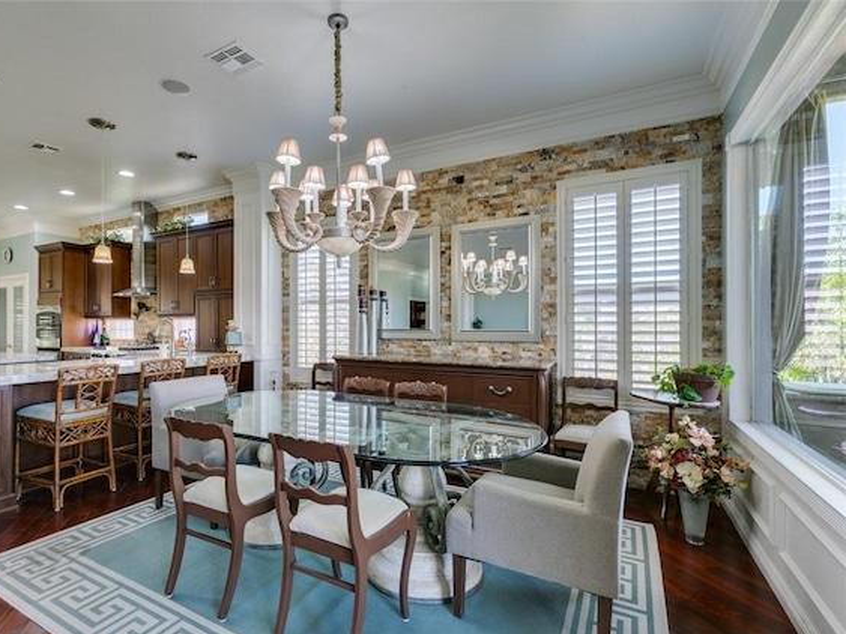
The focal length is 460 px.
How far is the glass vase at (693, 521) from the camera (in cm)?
275.0
